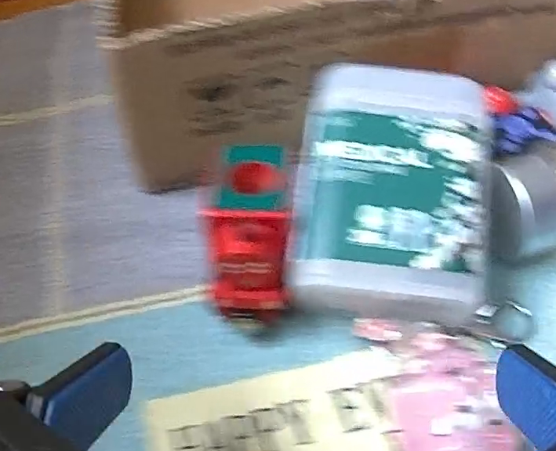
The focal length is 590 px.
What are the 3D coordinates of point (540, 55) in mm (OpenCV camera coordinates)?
(133, -86, 267)

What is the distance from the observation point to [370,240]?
17.6 cm

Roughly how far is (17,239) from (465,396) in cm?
19.2

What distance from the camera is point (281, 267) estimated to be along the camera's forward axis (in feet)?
0.60

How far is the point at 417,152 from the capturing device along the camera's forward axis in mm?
186

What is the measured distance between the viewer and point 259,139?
0.826 ft

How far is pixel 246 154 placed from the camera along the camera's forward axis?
202 millimetres

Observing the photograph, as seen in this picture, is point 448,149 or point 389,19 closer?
point 448,149

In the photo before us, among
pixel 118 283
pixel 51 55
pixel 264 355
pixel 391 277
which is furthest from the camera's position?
pixel 51 55

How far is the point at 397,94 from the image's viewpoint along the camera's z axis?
195 mm

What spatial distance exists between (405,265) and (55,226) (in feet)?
0.51

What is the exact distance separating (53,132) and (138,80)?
10.5 centimetres

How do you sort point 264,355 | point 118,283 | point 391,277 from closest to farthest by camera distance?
1. point 391,277
2. point 264,355
3. point 118,283

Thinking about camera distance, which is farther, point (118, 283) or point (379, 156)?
point (118, 283)

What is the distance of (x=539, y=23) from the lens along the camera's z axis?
0.25 metres

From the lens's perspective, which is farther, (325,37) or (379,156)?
(325,37)

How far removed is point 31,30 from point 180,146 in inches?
8.82

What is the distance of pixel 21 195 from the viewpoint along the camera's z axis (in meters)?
0.26

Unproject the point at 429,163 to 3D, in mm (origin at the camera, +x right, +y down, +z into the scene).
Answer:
(49, -20, 184)

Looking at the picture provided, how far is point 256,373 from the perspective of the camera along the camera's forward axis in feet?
0.64

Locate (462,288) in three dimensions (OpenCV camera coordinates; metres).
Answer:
(0.055, 0.019, 0.169)

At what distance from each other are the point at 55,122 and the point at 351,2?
0.17m

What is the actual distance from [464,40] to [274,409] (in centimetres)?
18.0
